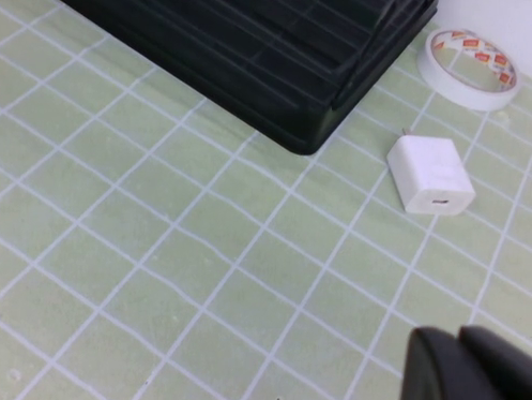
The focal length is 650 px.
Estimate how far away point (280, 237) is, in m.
0.436
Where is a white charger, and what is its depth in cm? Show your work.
Location: (425, 164)
Edge pixels: (414, 135), (445, 214)
Size in pixels = sqrt((445 - 414)**2 + (214 - 135)**2) = 85 px
Actual size ~ 6.2 cm
Depth = focal length * actual size / size in pixels = 650 * 6.2 / 85 = 47.4 cm
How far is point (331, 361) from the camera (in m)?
0.387
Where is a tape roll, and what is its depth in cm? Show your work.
Location: (449, 47)
Edge pixels: (425, 45), (514, 96)
Size in pixels = sqrt((514 - 425)**2 + (96 - 45)**2) = 103 px
Actual size ~ 8.9 cm
Depth = focal length * actual size / size in pixels = 650 * 8.9 / 103 = 56.2 cm
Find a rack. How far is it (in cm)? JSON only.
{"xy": [282, 23], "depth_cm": 54.8}
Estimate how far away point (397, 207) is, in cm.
47.8
